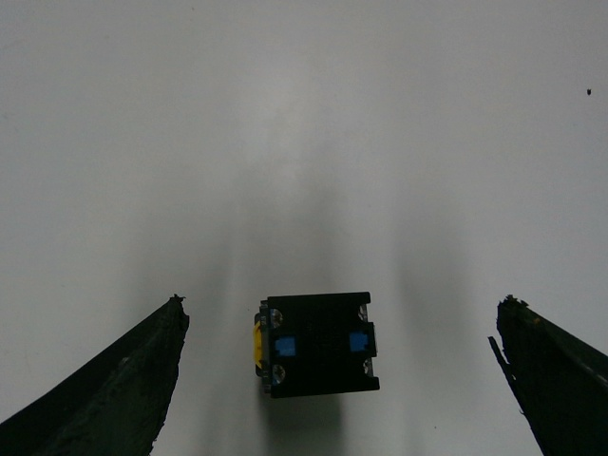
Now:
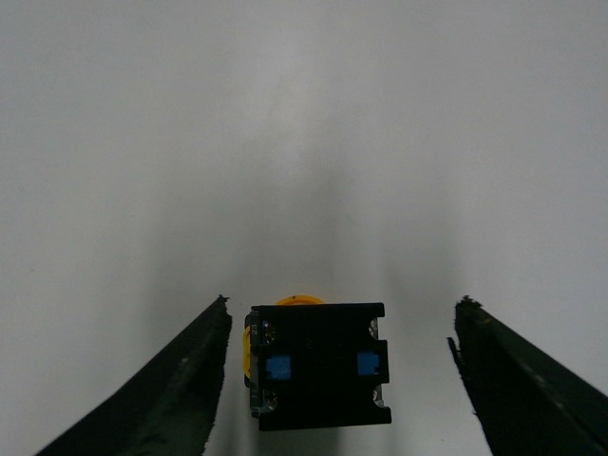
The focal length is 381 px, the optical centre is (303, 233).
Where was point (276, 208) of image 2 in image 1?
[278, 224]
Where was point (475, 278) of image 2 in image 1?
[458, 281]
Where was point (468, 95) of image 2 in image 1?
[445, 119]
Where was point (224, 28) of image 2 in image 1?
[227, 68]
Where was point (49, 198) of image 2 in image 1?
[76, 221]
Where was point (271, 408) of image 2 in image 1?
[279, 382]
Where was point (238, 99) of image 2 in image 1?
[241, 129]
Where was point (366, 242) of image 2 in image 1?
[358, 252]
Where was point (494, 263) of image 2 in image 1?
[474, 267]
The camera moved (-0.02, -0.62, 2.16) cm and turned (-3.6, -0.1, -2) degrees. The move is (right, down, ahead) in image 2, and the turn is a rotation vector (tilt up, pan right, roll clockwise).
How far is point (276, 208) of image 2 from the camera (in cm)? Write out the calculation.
In image 1: (278, 224)
Lens distortion: small
Corrected for the turn = (278, 224) rotated by (3.6, 0.1, 2) degrees = (279, 199)
Disparity in y = 199 - 208 = -9 px, too small to triangulate
Depth by eye: about 17.9 cm
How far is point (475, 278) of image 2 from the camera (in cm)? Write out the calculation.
In image 1: (458, 281)
Lens distortion: small
Corrected for the turn = (458, 281) rotated by (3.6, 0.1, 2) degrees = (456, 262)
Disparity in x = 456 - 475 = -19 px
Pixels from centre = 456 - 303 = 153 px
Depth = (focal length * move right - pixels from centre * move ahead) / disparity = (381 * (-0.02) - 153 * 2.16) / (-19) = (-7.62 - 330.48) / (-19) = -338.1 / (-19) = 17.8 cm
